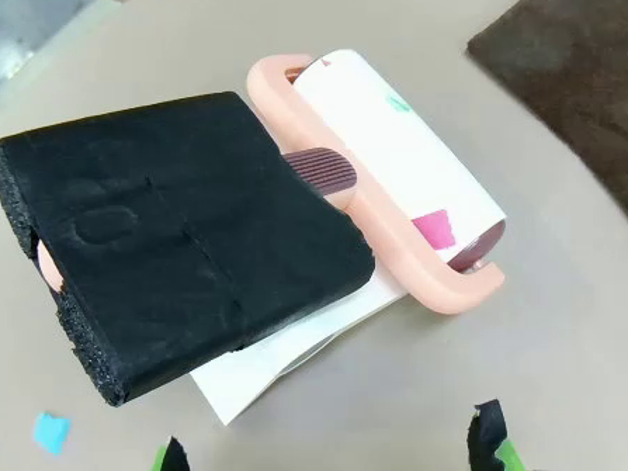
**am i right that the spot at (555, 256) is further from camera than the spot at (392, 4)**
No

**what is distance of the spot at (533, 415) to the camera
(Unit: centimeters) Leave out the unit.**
21.9

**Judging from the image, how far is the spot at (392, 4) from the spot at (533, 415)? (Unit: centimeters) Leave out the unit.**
23.7

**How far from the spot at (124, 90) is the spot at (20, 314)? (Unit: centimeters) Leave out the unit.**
14.8

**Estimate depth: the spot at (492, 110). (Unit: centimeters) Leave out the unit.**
25.8

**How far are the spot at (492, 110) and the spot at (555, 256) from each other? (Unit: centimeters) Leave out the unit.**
8.3

